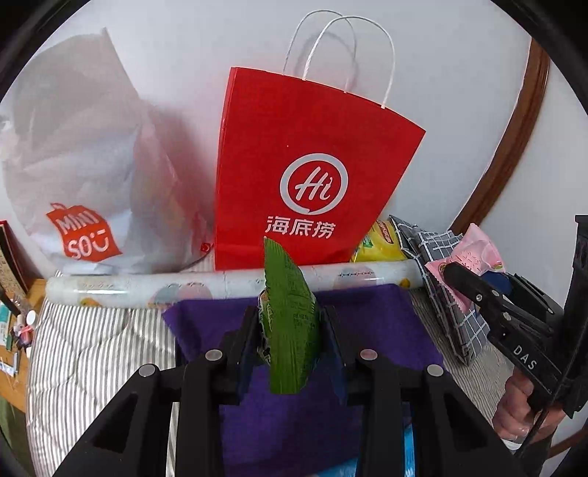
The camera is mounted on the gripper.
Query: At which pixel can you see a purple cloth, and how far away, in cm?
Result: column 368, row 316, 31.9 centimetres
Query: Between point column 333, row 161 and point column 126, row 184, what's closest to the camera?
Result: Point column 126, row 184
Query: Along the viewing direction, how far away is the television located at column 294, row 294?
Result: No television visible
Query: Where in the image do you see the red paper bag, and how far from the camera (in cm)?
Result: column 309, row 169, 24.0 centimetres
Query: Checking: how far is the rolled printed sheet located at column 206, row 284 from my camera right now?
Result: Around 25.2 centimetres
Query: Need to know how much deeper point column 423, row 102 is than point column 208, row 375.
Result: Around 22.0 centimetres
